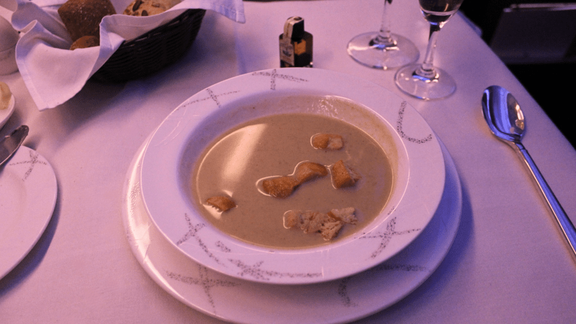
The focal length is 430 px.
Could you tell me the width of the bowl of soup at pixel [292, 176]?
Answer:
Probably around 23.5 cm.
What's the minimum gripper opening that fits around the spoon bowl at pixel [503, 113]?
Answer:
Best guess: 3.4 cm.
Could you tell me how far apart the bowl of soup at pixel [292, 176] and the white charger plate at pixel [290, 297] really are?
Answer:
About 11.0 cm apart.
